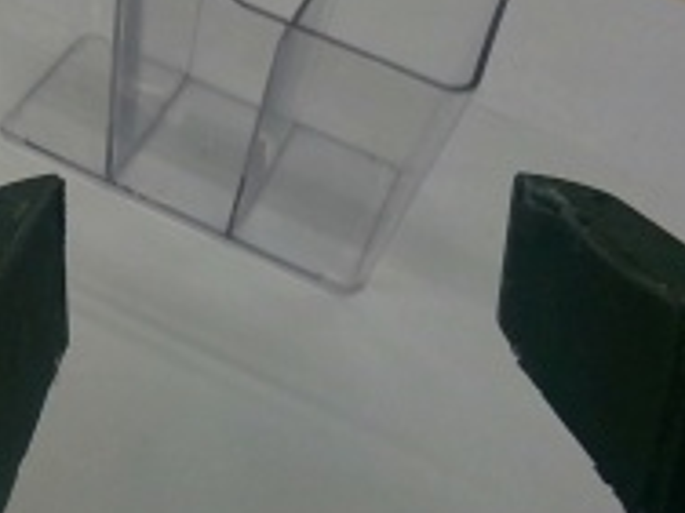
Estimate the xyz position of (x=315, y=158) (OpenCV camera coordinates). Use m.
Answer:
(-0.008, -0.025, 0.201)

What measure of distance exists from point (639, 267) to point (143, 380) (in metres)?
0.153

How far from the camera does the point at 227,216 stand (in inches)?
9.21

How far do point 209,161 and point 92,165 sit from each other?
4.5 centimetres

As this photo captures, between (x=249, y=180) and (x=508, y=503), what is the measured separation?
108mm

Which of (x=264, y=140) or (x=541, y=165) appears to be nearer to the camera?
(x=264, y=140)

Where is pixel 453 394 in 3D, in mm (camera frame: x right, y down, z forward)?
(29, 38, 232)

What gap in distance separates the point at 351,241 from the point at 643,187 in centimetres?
12.9

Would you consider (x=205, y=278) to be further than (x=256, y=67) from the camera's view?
Yes

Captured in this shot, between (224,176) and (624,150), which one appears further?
(624,150)

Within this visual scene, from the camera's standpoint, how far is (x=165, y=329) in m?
0.217

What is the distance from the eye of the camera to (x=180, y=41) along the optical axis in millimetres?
186

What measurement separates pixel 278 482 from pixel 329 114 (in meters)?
0.092

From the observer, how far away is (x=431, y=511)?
0.212m

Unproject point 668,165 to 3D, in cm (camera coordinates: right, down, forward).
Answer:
(11.7, -3.4, 31.1)

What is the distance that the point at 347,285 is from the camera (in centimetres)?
24.1

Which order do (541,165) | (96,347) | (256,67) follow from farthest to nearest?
(541,165) → (96,347) → (256,67)

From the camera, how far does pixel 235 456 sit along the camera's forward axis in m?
0.204

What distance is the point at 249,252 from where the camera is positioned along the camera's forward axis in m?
0.239

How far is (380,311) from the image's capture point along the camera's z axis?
0.241m

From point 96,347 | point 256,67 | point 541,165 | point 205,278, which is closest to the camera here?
point 256,67

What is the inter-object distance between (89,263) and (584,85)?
0.208 m

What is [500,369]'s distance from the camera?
241 mm
